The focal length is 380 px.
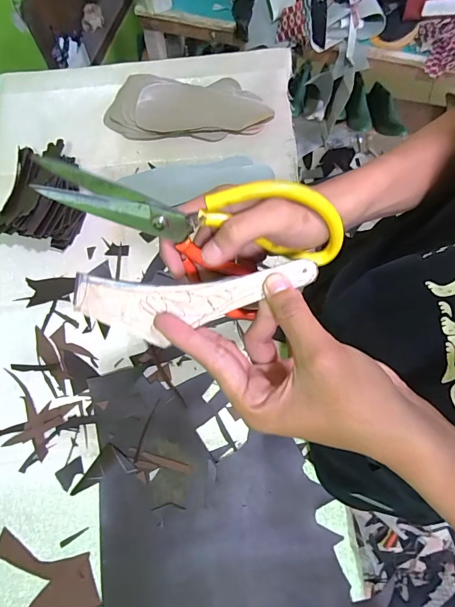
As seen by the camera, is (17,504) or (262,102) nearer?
(17,504)

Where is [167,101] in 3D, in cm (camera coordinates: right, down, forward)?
(-12.0, -39.4, 74.3)

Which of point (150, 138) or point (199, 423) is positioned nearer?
point (199, 423)

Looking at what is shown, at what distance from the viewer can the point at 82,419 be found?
23.51 inches

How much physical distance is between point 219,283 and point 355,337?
155mm

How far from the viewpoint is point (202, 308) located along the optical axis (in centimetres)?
24.9

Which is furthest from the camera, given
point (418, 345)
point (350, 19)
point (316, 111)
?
point (316, 111)

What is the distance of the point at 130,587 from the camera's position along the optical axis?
53.1 centimetres

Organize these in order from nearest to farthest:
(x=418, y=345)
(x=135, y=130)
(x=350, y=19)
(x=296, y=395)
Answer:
(x=296, y=395) < (x=418, y=345) < (x=135, y=130) < (x=350, y=19)

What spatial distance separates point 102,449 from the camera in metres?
0.585

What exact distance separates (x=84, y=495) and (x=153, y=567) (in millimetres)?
141

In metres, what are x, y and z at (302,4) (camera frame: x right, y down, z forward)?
(0.170, -0.693, 0.900)

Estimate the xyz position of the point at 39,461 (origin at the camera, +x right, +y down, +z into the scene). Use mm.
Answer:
(-292, 243, 577)

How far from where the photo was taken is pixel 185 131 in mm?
738

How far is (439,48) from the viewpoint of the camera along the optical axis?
3.032ft

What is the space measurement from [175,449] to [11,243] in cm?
46.8

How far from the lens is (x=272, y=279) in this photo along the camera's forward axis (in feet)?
0.793

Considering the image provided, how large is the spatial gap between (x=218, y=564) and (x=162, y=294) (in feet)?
1.566

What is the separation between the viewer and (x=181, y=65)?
0.783 m

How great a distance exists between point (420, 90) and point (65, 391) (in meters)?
1.456

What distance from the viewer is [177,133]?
73.8cm

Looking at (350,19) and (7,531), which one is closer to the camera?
(7,531)

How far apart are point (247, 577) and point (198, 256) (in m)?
0.489
